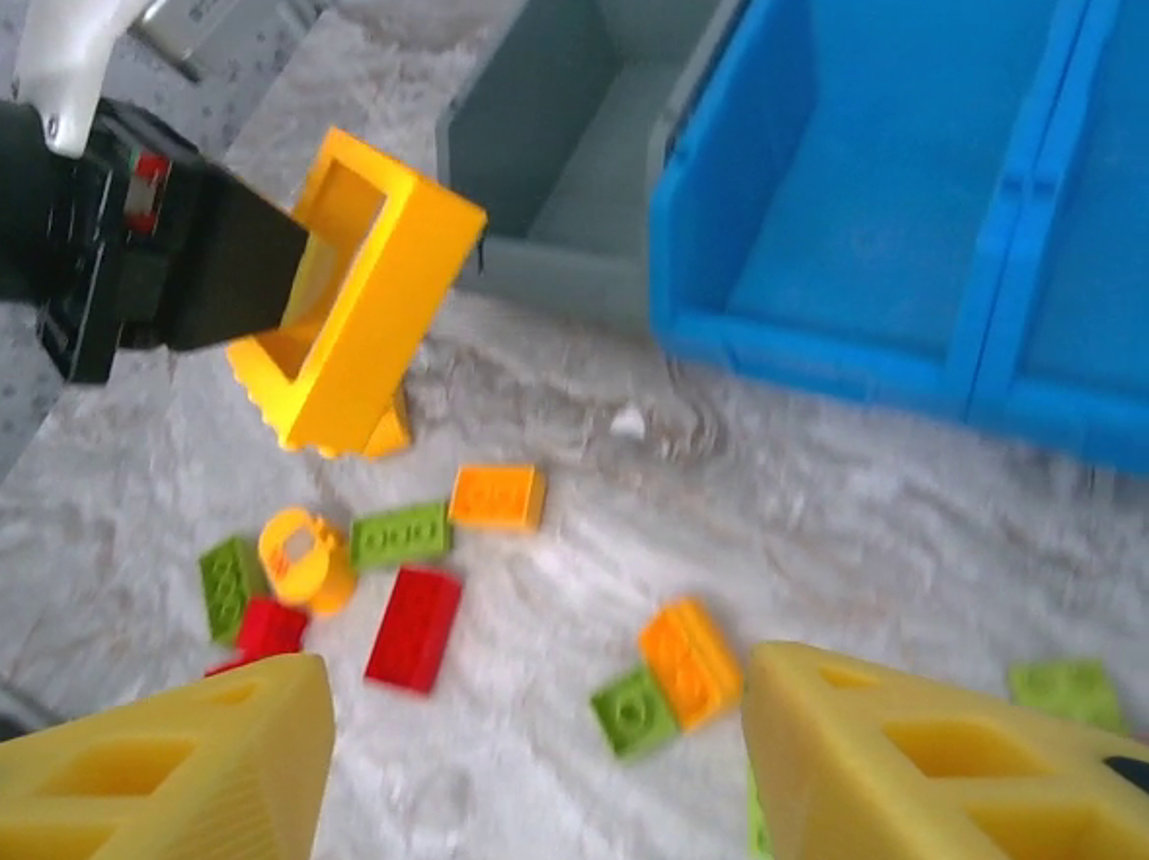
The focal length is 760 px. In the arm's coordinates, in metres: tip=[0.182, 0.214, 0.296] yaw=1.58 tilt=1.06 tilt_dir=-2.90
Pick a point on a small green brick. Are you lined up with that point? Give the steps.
Small green brick: at (631, 706)
Spot straight below the gripper: (803, 818)
Error right in the picture: about -0.065 m
Error up in the picture: about 0.048 m
Picture right, in the arm's axes = (cos(yaw), sin(yaw)) = (cos(1.58), sin(1.58)) = (-0.009, 1.000)
Picture up, in the arm's axes = (-sin(yaw), cos(yaw)) = (-1.000, -0.009)
Move = error right * picture right + error up * picture up = -0.065 * (-0.009, 1.000) + 0.048 * (-1.000, -0.009) = (-0.047, -0.065) m
Target = tip + move = (0.182, 0.214) + (-0.047, -0.065) = (0.135, 0.149) m
Distance to move = sqrt((-0.047)^2 + (-0.065)^2) = 0.080 m
Lined up (within 0.02 m)? 0.080 >= 0.02, so no
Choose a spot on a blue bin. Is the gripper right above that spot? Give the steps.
Blue bin: at (839, 199)
Spot straight below the gripper: (803, 818)
Error right in the picture: about 0.087 m
Error up in the picture: about 0.319 m
Picture right, in the arm's axes = (cos(yaw), sin(yaw)) = (cos(1.58), sin(1.58)) = (-0.009, 1.000)
Picture up, in the arm's axes = (-sin(yaw), cos(yaw)) = (-1.000, -0.009)
Move = error right * picture right + error up * picture up = 0.087 * (-0.009, 1.000) + 0.319 * (-1.000, -0.009) = (-0.320, 0.084) m
Target = tip + move = (0.182, 0.214) + (-0.320, 0.084) = (-0.138, 0.298) m
Distance to move = sqrt((-0.320)^2 + 0.084^2) = 0.331 m
Lined up (within 0.02 m)? 0.331 >= 0.02, so no
